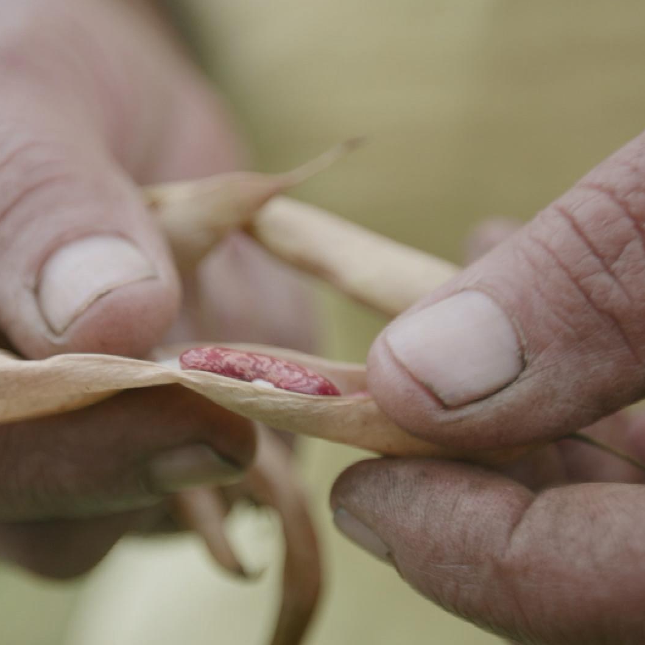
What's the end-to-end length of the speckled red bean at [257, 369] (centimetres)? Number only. 1.7
